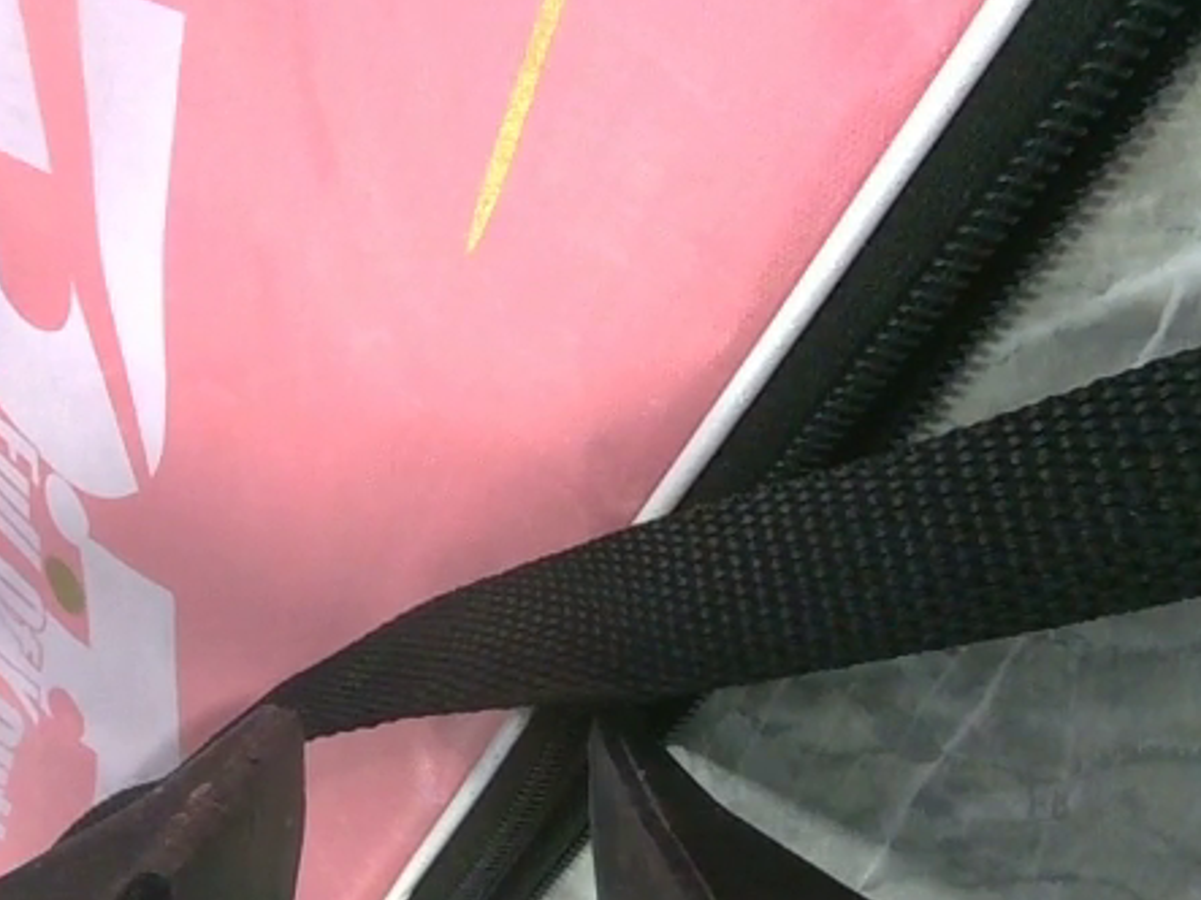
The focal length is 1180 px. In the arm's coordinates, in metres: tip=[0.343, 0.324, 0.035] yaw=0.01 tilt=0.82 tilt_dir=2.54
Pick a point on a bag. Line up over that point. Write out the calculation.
Bag: at (323, 326)
Where the gripper would land: (448, 722)
Gap right in the image ≈ -0.026 m
Gap up in the image ≈ 0.046 m
Image right, in the arm's axes = (cos(yaw), sin(yaw)) = (cos(0.01), sin(0.01)) = (1.000, 0.010)
Image up, in the arm's axes = (-sin(yaw), cos(yaw)) = (-0.010, 1.000)
Move = gap right × image right + gap up × image up = -0.026 × (1.000, 0.010) + 0.046 × (-0.010, 1.000) = (-0.026, 0.046) m
Target = tip + move = (0.343, 0.324) + (-0.026, 0.046) = (0.317, 0.370) m
Distance to move = √((-0.026)² + 0.046²) = 0.053 m
Lined up already (within 0.02 m)? 0.053 ≥ 0.02, so no
